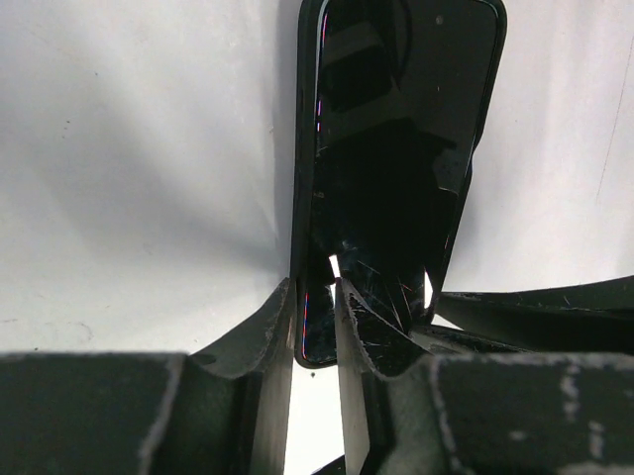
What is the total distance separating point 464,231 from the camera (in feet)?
0.630

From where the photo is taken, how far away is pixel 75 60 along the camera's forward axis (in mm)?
102

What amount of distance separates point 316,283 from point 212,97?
78 millimetres

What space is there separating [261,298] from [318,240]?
35 millimetres

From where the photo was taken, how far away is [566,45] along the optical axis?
0.169 m

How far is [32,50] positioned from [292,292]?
0.321 ft

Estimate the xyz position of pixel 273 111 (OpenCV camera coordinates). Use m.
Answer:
(-0.014, -0.042, 0.129)

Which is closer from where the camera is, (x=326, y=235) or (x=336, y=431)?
(x=326, y=235)

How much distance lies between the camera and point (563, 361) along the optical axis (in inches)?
1.33

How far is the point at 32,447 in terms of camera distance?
0.098ft

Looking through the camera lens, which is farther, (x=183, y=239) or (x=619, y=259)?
(x=619, y=259)

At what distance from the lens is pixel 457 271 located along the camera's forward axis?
203 mm

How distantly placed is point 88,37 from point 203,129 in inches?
1.45

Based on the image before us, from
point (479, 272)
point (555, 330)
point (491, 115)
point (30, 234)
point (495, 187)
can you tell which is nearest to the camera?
point (30, 234)

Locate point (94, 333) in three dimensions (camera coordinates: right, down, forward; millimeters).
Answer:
(-79, 35, 136)

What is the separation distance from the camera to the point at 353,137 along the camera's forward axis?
0.448ft

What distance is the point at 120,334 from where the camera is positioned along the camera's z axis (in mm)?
140
